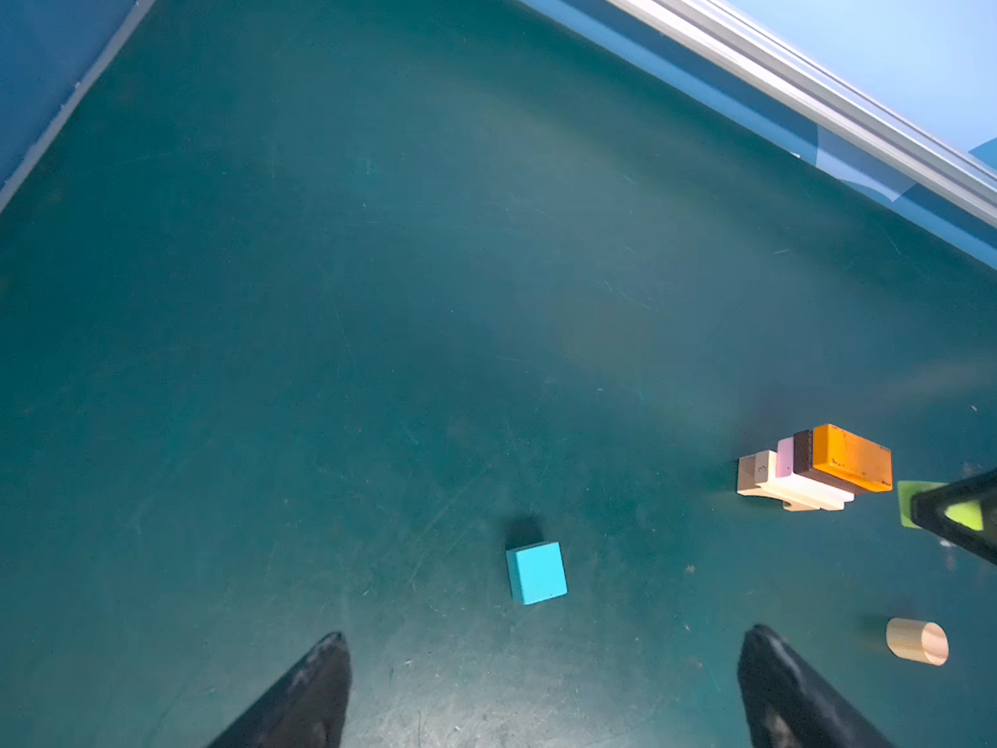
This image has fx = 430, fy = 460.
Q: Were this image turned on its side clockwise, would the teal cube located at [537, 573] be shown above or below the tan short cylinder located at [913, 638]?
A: Above
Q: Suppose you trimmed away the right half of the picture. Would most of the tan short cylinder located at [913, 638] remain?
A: No
